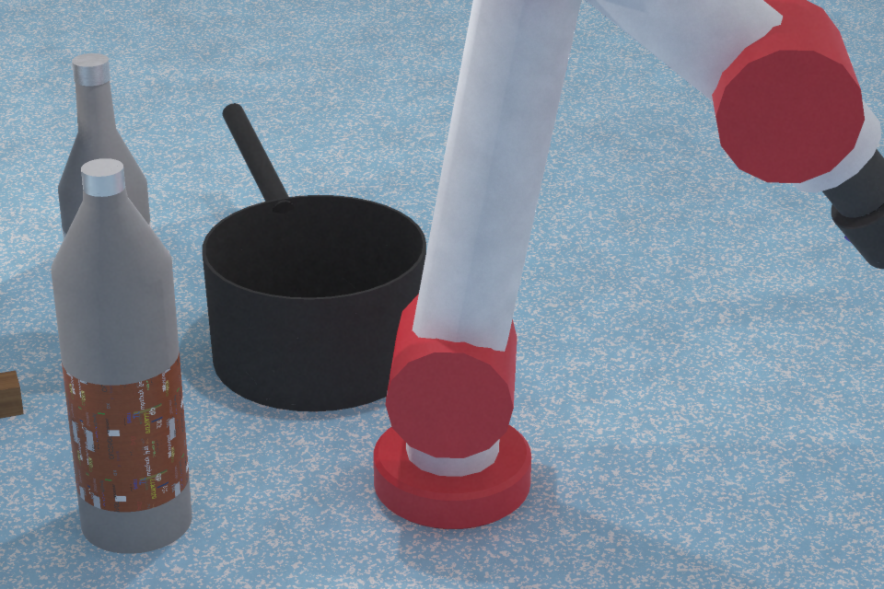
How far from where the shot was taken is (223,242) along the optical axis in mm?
1633

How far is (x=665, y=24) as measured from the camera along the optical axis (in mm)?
1197

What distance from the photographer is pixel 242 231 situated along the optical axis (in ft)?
5.424

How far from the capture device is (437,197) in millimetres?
1329

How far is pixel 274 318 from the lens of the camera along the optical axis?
1515 millimetres

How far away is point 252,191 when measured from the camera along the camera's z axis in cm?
194.0

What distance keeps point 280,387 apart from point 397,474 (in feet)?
0.596

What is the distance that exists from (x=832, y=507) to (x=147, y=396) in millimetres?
557

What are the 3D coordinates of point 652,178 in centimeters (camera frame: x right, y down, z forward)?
(23.4, -12.9, 197.5)

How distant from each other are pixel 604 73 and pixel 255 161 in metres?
0.669

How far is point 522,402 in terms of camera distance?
1574 mm

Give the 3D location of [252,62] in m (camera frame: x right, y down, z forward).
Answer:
(-0.241, -0.297, 2.267)

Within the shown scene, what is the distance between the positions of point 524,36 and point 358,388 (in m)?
0.440

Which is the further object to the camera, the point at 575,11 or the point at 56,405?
the point at 56,405

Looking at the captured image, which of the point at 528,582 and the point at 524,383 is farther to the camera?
the point at 524,383

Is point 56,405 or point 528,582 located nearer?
point 528,582

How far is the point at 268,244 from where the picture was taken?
1.680 metres

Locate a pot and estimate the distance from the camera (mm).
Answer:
(309, 262), 1703 mm
